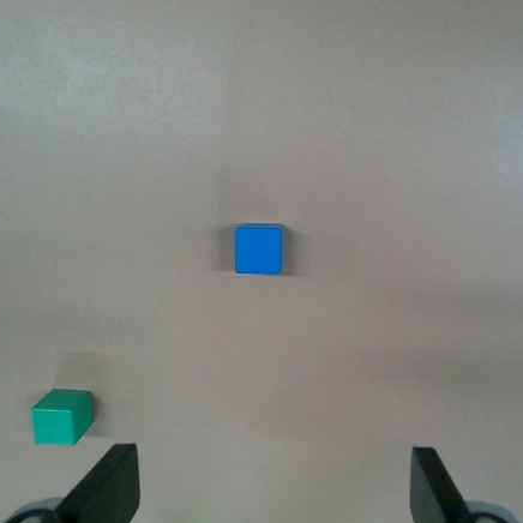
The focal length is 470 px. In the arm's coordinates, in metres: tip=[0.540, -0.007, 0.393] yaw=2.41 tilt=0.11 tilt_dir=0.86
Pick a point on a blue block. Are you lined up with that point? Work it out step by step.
Blue block: pixel (257, 240)
Going straight down, the gripper lands at: (296, 264)
Gap right in the picture ~ -0.041 m
Gap up in the picture ~ 0.035 m
Picture right, in the arm's axes = (cos(yaw), sin(yaw)) = (cos(2.41), sin(2.41)) = (-0.744, 0.668)
Picture up, in the arm's axes = (-sin(yaw), cos(yaw)) = (-0.668, -0.744)
Move = gap right * picture right + gap up * picture up = -0.041 * (-0.744, 0.668) + 0.035 * (-0.668, -0.744) = (0.007, -0.053) m
Goal = tip + move = (0.540, -0.007) + (0.007, -0.053) = (0.547, -0.060) m
Distance to move = sqrt(0.007**2 + (-0.053)**2) = 0.053 m
Lined up (within 0.02 m)? 0.053 >= 0.02, so no
